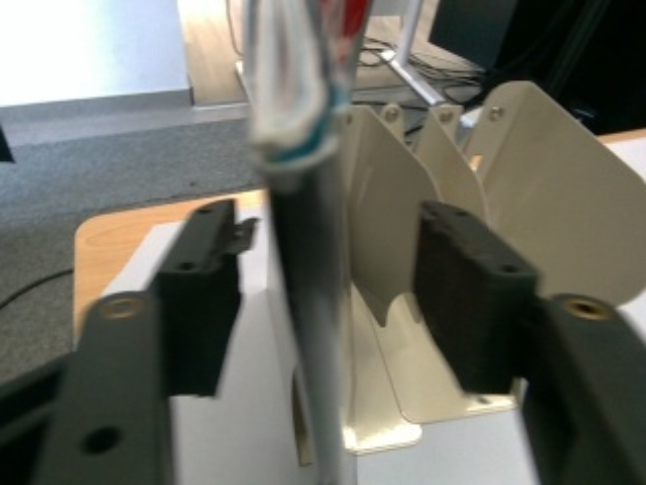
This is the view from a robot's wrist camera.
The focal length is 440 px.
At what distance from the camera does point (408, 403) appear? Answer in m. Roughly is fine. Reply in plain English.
Relative to the camera, point (408, 403) sits at a depth of 0.30 meters.
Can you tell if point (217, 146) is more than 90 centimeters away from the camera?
yes
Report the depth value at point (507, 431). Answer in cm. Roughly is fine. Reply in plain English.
The z-distance from the camera to point (507, 431) is 30 centimeters.
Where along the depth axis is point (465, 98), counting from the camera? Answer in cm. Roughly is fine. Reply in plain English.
The camera is separated from point (465, 98) by 205 centimeters.
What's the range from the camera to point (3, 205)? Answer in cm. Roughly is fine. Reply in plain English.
The distance from the camera to point (3, 205) is 129 centimeters.
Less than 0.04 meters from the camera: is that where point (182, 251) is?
no
